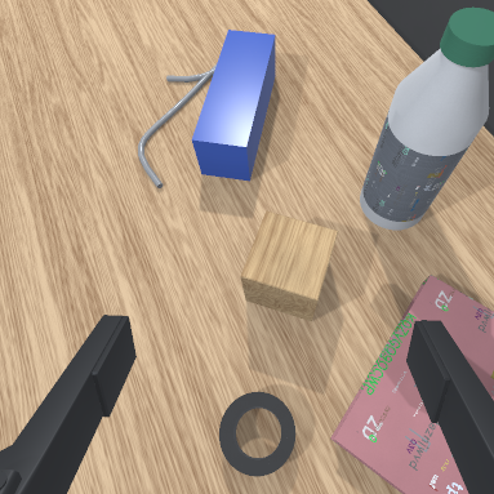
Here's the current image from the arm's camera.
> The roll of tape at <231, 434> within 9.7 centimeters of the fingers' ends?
no
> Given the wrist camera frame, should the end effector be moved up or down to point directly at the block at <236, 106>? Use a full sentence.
Per the wrist feed, pointing the jaws at the block at <236, 106> needs a move up.
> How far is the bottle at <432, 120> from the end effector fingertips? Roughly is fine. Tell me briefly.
Distance from the fingertips to the bottle at <432, 120>: 17 centimeters.
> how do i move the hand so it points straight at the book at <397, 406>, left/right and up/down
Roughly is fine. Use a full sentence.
The gripper is lined up with the book at <397, 406> once it moves 8 centimeters right and 13 centimeters down.
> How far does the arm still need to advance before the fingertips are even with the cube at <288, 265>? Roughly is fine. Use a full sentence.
In the pointing direction, the distance still to close between the jaws and the cube at <288, 265> is 13 centimeters.
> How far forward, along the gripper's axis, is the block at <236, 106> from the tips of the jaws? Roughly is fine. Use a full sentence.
The gripper's remaining advance to be level with the block at <236, 106> is 26 centimeters.
